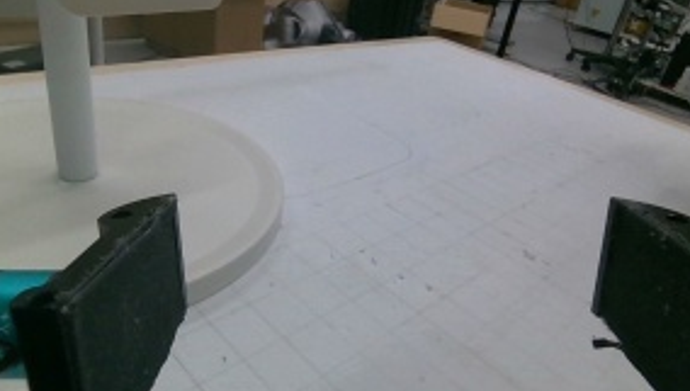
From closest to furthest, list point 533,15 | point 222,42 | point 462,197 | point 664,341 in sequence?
point 664,341 < point 462,197 < point 222,42 < point 533,15

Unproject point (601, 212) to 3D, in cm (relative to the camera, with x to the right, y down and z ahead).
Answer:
(17.1, 1.1, 35.4)

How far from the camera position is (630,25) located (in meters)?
4.046

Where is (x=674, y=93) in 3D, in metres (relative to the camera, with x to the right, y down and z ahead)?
(2.102, -0.652, 3.381)

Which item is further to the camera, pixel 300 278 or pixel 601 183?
pixel 601 183

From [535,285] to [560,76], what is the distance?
11.604ft

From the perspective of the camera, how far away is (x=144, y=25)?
257.8cm

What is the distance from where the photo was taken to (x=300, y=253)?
0.261m

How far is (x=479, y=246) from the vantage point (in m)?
0.294

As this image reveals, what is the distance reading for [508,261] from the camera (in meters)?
0.286

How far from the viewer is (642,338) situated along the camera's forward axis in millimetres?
88

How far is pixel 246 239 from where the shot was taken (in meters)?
0.247

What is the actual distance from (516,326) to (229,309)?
0.421 feet

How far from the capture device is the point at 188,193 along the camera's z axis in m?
0.273

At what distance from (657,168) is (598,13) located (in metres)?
4.700

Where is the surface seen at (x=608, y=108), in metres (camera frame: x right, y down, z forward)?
(0.290, -0.096, 0.584)

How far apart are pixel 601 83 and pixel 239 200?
12.189 ft

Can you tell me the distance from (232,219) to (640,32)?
449.3cm

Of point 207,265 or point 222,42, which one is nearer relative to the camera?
point 207,265

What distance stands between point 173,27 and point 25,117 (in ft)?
7.671

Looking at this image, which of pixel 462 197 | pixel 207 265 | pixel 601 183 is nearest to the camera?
pixel 207 265

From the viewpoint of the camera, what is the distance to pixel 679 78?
3407 mm
